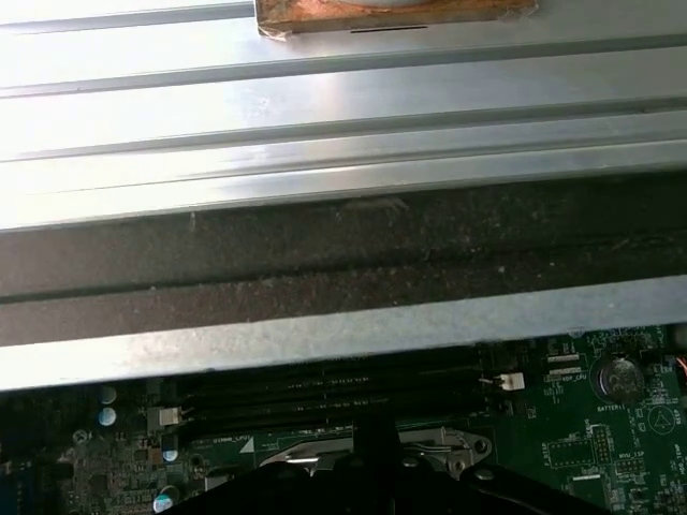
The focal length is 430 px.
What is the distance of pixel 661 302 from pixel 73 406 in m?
0.220

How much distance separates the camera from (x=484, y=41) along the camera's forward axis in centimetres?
24.1

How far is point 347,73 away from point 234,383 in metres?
0.175

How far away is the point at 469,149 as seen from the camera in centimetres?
23.1

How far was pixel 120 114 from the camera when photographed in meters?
0.231

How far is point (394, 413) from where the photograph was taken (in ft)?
0.616

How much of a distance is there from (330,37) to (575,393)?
225 mm

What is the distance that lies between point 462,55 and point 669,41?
121mm

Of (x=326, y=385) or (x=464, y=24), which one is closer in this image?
(x=326, y=385)

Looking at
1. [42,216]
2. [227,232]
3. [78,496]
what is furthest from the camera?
[42,216]

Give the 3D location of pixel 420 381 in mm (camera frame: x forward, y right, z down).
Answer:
(190, 34, 53)

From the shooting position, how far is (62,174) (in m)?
0.226

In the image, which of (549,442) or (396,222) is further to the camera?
(549,442)

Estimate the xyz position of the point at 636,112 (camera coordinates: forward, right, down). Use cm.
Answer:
(23.6, 16.4, -8.5)

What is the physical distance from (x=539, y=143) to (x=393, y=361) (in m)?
0.145

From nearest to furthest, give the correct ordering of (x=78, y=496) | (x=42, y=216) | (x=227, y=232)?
(x=227, y=232), (x=78, y=496), (x=42, y=216)

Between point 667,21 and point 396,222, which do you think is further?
point 667,21

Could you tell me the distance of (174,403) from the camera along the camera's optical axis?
0.173m

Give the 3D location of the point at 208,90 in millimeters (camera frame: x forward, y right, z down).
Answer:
(234, -75, -96)

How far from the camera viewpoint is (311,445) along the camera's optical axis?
18.7 centimetres

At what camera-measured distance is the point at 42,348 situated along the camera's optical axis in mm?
48

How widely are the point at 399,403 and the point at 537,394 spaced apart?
0.064 m

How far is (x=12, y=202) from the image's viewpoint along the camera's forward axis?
0.736 ft
